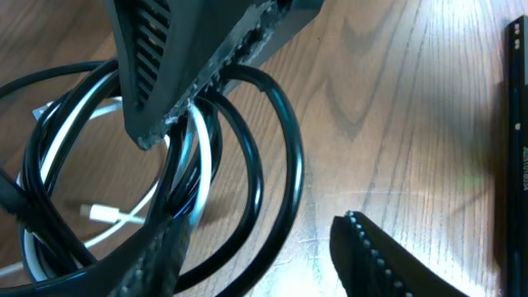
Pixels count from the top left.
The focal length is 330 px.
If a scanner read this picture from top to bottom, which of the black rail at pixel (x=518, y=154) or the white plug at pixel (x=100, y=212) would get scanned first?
The black rail
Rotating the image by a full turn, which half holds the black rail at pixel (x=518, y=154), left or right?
Right
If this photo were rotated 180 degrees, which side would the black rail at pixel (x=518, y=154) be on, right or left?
Left
